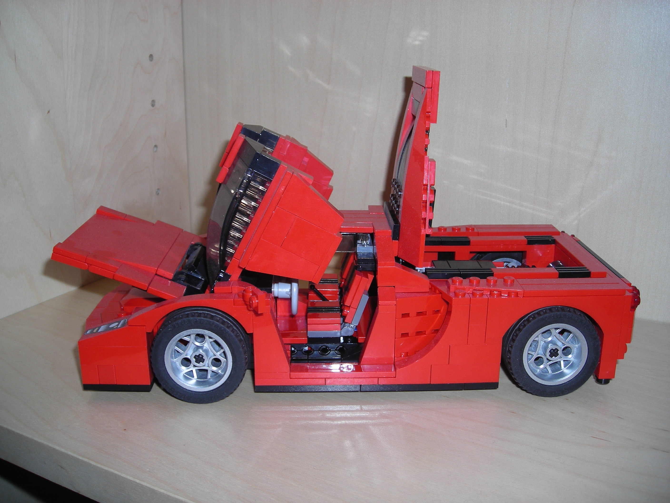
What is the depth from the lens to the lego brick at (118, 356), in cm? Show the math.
Opposite edges: (79, 355), (148, 355)
Real span parallel to the image plane ≈ 3.1 cm
Span in the image = 148 - 79 = 69 px
Focal length ≈ 730 px
Distance from the camera = focal length · real span / span in the image = 730 · 3.1 / 69 = 32.8 cm
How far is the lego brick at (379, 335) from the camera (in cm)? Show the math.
Opposite edges: (378, 305), (376, 365)
Real span parallel to the image plane ≈ 2.8 cm
Span in the image = √((378 - 376)² + (365 - 305)²) = 60 px
Distance from the camera = focal length · real span / span in the image = 730 · 2.8 / 60 = 34.1 cm
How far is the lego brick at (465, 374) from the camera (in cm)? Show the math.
Opposite edges: (431, 372), (499, 372)
Real span parallel to the image plane ≈ 3.1 cm
Span in the image = 499 - 431 = 68 px
Distance from the camera = focal length · real span / span in the image = 730 · 3.1 / 68 = 33.3 cm
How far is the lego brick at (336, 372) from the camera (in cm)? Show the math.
Opposite edges: (290, 370), (394, 370)
Real span parallel to the image plane ≈ 4.8 cm
Span in the image = 394 - 290 = 104 px
Distance from the camera = focal length · real span / span in the image = 730 · 4.8 / 104 = 33.7 cm
